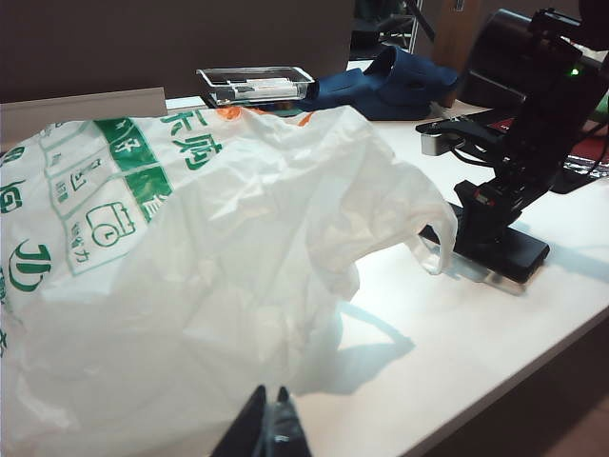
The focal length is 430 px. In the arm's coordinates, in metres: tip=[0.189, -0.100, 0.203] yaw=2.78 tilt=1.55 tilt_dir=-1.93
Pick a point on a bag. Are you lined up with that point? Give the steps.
Bag: at (190, 268)
Where the gripper would land if it went straight down: below the picture
Error right in the picture ≈ -0.054 m
Error up in the picture ≈ 0.117 m
Picture right, in the arm's axes = (cos(yaw), sin(yaw)) = (cos(2.78), sin(2.78)) = (-0.935, 0.354)
Picture up, in the arm's axes = (-sin(yaw), cos(yaw)) = (-0.354, -0.935)
Move = error right × picture right + error up × picture up = -0.054 × (-0.935, 0.354) + 0.117 × (-0.354, -0.935) = (0.009, -0.129) m
New position = tip + move = (0.189, -0.100) + (0.009, -0.129) = (0.198, -0.229) m
Distance to move = √(0.009² + (-0.129)²) = 0.129 m
Lined up (within 0.02 m)? 0.129 ≥ 0.02, so no
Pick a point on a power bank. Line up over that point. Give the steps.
Power bank: at (515, 253)
Where the gripper would land if it went straight down: below the picture
Error right in the picture ≈ 0.214 m
Error up in the picture ≈ 0.312 m
Picture right, in the arm's axes = (cos(yaw), sin(yaw)) = (cos(2.78), sin(2.78)) = (-0.935, 0.354)
Picture up, in the arm's axes = (-sin(yaw), cos(yaw)) = (-0.354, -0.935)
Move = error right × picture right + error up × picture up = 0.214 × (-0.935, 0.354) + 0.312 × (-0.354, -0.935) = (-0.311, -0.216) m
New position = tip + move = (0.189, -0.100) + (-0.311, -0.216) = (-0.122, -0.316) m
Distance to move = √((-0.311)² + (-0.216)²) = 0.379 m
Lined up to begin with (within 0.02 m)? 0.379 ≥ 0.02, so no
